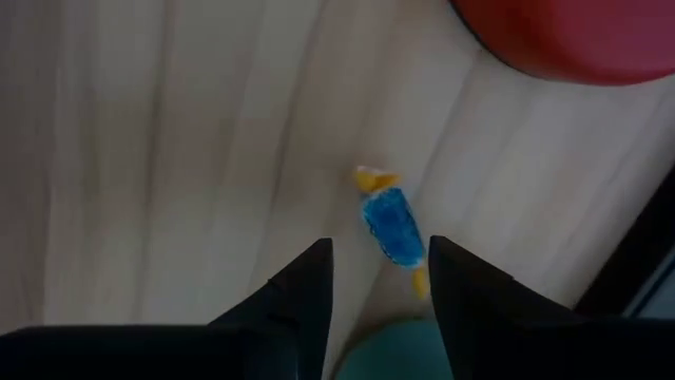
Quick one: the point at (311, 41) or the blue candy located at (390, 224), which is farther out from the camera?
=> Farther: the blue candy located at (390, 224)
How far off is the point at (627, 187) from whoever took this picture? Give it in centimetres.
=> Around 16.6 cm.
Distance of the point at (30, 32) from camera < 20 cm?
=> Yes.
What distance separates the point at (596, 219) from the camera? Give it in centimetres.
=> It's about 16.9 cm away.
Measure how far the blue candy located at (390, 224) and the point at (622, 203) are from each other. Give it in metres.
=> My estimate is 0.131 m.
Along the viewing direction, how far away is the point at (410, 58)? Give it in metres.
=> 0.112 m, roughly.
